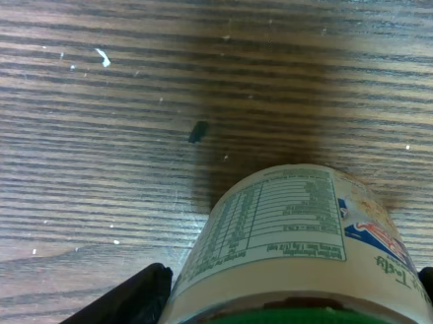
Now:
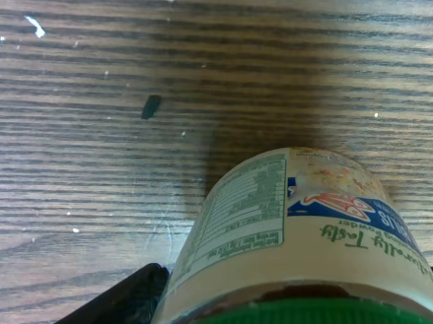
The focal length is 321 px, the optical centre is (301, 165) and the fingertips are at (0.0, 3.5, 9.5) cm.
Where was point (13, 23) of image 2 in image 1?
[83, 53]
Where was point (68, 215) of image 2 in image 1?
[111, 227]
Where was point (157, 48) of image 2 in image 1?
[209, 79]
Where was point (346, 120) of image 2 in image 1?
[379, 151]
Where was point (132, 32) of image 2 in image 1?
[188, 65]
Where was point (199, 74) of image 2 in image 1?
[246, 104]
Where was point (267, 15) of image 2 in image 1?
[313, 53]
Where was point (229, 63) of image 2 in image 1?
[274, 95]
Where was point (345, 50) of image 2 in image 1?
[383, 87]
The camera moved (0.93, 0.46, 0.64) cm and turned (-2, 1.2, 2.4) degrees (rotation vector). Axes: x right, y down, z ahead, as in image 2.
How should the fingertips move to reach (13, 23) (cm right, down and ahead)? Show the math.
Same point in image 1: (83, 53)
Lens distortion: small
Corrected for the turn = (83, 53) rotated by (2, -1.2, -2.4) degrees = (65, 48)
Shift in x = 65 - 13 = 52 px
Pixels from centre = 65 - 301 = -236 px
Depth = (focal length * move right - pixels from centre * move ahead) / shift = (321 * 0.93 - (-236) * 0.64) / 52 = (298.53 - (-151.04)) / 52 = 449.57 / 52 = 8.6 cm
Right of the camera = (x - centre x) * depth / focal length = (13 - 301) * 8.6 / 321 = -7.7 cm
Down from the camera = (y - centre y) * depth / focal length = (23 - 165) * 8.6 / 321 = -3.8 cm
Offset = (right, down, depth) - fingertips = (-7.7, -3.8, 8.6) - (0.0, 3.5, 9.5) = (-7.7, -7.3, -0.9) cm
Between the fingers? no
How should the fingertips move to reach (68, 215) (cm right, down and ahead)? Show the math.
Same point in image 1: (111, 227)
Lens distortion: small
Corrected for the turn = (111, 227) rotated by (2, -1.2, -2.4) degrees = (106, 224)
Shift in x = 106 - 68 = 38 px
Pixels from centre = 106 - 301 = -195 px
Depth = (focal length * move right - pixels from centre * move ahead) / shift = (321 * 0.93 - (-195) * 0.64) / 38 = (298.53 - (-124.8)) / 38 = 423.33 / 38 = 11.1 cm
Right of the camera = (x - centre x) * depth / focal length = (68 - 301) * 11.1 / 321 = -8.1 cm
Down from the camera = (y - centre y) * depth / focal length = (215 - 165) * 11.1 / 321 = 1.7 cm
Offset = (right, down, depth) - fingertips = (-8.1, 1.7, 11.1) - (0.0, 3.5, 9.5) = (-8.1, -1.8, 1.6) cm
Between the fingers? no
